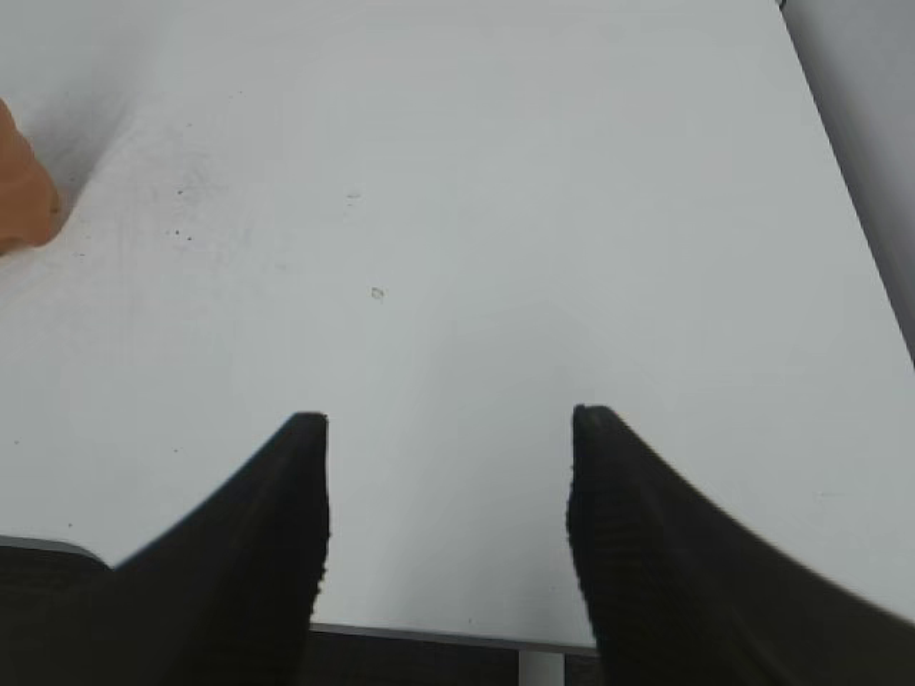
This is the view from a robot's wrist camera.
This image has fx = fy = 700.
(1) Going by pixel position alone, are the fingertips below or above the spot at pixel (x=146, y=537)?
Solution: above
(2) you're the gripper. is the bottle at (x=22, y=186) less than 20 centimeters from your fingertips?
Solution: no
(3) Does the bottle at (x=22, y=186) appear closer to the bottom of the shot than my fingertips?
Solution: no
